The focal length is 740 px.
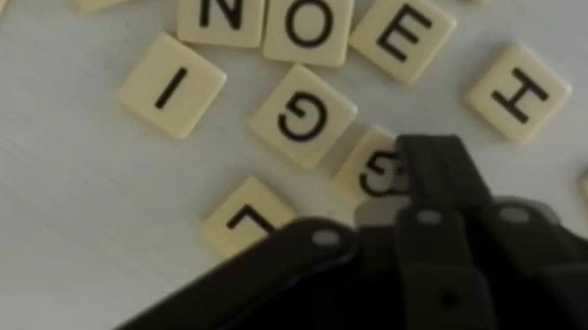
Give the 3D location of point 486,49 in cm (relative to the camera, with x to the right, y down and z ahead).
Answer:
(4.5, -2.7, 17.2)

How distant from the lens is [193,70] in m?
0.166

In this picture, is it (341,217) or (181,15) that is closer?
(181,15)

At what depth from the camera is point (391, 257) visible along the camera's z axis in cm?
12.6

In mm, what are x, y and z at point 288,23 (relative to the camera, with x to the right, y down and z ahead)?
(-1, -32, 163)

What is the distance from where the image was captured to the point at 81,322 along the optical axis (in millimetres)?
186

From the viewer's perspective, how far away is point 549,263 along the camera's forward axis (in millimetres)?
114

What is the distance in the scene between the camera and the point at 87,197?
0.176m

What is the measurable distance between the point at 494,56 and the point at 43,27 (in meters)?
0.103

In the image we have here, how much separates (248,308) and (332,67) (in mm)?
79

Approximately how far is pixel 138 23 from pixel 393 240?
7.8 cm

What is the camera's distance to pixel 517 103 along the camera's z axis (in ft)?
0.569

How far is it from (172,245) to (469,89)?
0.080 meters

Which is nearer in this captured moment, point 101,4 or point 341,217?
point 101,4

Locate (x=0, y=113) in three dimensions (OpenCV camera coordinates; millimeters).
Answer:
(-66, -12, 169)

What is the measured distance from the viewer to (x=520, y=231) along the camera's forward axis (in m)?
0.125

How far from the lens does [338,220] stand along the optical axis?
18.2 centimetres

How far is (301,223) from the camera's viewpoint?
124 millimetres

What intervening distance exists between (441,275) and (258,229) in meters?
0.079

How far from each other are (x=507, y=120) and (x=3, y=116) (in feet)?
0.381
